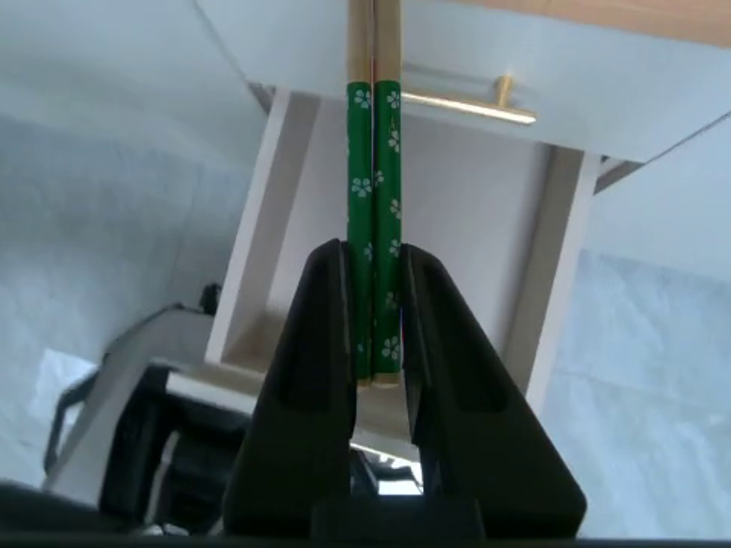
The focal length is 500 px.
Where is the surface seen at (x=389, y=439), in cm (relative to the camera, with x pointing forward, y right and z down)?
(46.2, 2.1, 15.4)

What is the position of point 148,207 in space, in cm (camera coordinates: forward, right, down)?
(105.4, -47.4, -14.4)

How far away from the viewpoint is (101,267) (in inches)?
41.57

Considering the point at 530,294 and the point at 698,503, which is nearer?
the point at 530,294

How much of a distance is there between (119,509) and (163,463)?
10.3cm

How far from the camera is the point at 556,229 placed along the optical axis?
0.525m

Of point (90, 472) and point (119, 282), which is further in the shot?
point (119, 282)

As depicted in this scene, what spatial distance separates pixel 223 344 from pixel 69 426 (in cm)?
49.4

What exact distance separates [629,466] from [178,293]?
37.32 inches

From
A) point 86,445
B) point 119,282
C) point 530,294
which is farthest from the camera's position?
point 119,282

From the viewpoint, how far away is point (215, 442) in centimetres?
80.2

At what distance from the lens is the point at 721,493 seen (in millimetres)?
933

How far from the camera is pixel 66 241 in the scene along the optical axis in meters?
1.061

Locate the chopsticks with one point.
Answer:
(373,181)

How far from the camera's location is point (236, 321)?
53.6cm

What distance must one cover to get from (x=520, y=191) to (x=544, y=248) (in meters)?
0.101

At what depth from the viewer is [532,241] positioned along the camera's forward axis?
2.007ft

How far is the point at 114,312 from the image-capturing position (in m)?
1.051
